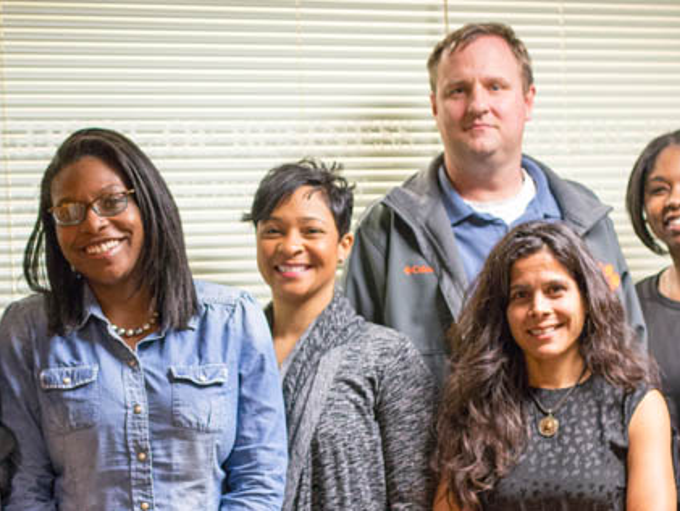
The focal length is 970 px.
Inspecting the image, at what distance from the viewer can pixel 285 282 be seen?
2.29m

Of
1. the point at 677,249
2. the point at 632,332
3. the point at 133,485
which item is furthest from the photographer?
the point at 677,249

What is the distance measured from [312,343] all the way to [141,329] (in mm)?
419

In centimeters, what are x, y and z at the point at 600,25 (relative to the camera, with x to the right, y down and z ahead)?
(84, -75, 321)

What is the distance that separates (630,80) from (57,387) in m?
2.14

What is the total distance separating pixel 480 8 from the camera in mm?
3073

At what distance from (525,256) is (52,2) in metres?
1.51

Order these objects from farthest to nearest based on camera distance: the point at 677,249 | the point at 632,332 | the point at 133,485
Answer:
the point at 677,249, the point at 632,332, the point at 133,485

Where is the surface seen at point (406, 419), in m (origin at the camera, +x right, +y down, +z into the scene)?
(0.15, 0.38, 2.27)

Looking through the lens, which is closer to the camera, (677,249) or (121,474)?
(121,474)

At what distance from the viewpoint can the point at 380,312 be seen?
2639 millimetres

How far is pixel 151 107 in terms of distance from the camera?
2791mm

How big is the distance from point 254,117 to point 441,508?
1276mm

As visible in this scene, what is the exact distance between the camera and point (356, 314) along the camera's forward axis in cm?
249

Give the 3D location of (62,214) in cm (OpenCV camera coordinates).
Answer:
(-60, -9, 204)

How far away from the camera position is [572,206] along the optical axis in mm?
2732

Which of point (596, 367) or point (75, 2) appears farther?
point (75, 2)

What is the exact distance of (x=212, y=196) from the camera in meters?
2.85

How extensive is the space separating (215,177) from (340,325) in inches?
30.1

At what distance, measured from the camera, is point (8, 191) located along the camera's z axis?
2.69 meters

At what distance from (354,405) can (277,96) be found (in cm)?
108

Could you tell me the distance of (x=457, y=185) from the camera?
2.76 m
